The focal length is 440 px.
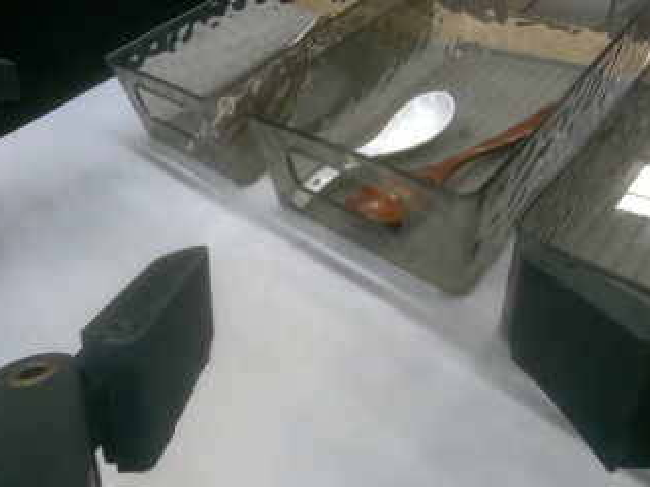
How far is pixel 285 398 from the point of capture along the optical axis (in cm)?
22.1

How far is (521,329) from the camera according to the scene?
0.091 metres

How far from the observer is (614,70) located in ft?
0.862

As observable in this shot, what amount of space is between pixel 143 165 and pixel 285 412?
265 millimetres

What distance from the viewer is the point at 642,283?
0.227 meters

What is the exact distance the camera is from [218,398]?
0.227 metres

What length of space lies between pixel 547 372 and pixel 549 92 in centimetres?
32.5

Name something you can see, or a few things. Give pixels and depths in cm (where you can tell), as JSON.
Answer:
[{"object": "reddish-brown spoon", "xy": [429, 173]}, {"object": "white spoon", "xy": [405, 124], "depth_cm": 32.3}]

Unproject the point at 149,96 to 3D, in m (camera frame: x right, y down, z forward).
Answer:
(-0.141, -0.118, 0.350)

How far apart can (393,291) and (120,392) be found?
0.664 ft

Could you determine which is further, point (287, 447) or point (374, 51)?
point (374, 51)

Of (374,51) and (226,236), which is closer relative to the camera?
(226,236)

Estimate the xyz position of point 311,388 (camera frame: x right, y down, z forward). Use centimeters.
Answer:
(-0.7, 7.3, 22.2)

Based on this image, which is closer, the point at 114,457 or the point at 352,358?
the point at 114,457

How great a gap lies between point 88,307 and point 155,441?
9.97 inches

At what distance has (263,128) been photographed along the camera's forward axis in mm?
258

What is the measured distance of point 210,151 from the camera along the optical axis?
0.334 m

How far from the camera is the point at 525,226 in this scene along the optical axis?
0.170 metres
